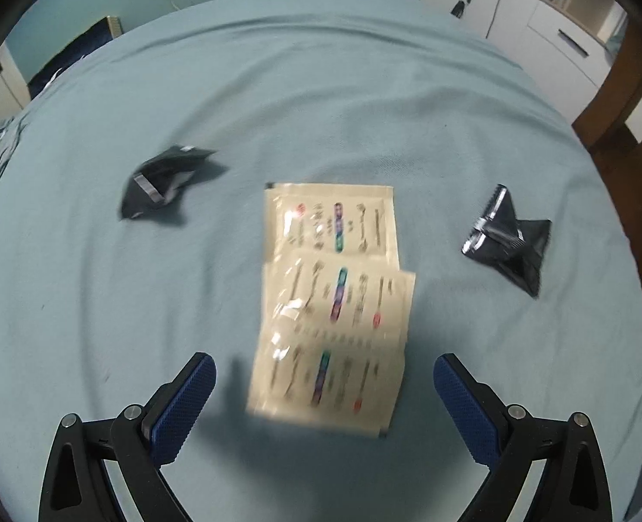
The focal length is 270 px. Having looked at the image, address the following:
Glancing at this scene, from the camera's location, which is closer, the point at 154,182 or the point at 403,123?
the point at 154,182

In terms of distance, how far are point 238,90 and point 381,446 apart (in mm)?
284

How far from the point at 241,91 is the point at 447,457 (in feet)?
1.023

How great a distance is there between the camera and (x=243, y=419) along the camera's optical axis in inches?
4.56

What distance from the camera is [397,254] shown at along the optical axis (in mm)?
149

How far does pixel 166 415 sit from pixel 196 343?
6.7 cm

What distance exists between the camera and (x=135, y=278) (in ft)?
0.447

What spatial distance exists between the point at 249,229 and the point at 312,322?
0.210 ft

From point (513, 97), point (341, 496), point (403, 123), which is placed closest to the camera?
point (341, 496)

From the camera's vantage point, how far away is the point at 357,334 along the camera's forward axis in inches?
5.22

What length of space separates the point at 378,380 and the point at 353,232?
0.083 metres

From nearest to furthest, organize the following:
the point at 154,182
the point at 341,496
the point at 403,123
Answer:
the point at 341,496 → the point at 154,182 → the point at 403,123

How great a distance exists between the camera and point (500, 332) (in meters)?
0.136

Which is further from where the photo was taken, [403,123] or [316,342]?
[403,123]

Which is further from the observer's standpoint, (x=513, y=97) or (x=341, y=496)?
(x=513, y=97)

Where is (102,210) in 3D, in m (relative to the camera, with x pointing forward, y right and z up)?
(0.150, -0.167, 0.041)

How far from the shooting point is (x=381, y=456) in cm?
11.2

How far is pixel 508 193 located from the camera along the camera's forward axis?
0.467ft

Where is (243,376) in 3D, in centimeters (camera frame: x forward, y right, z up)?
(12.3, -4.0, -5.9)

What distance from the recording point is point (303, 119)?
0.182 meters

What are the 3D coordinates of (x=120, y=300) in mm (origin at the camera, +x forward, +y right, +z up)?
(131, -126, -22)

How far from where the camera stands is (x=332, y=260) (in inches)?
5.69

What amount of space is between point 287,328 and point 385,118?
0.172 metres
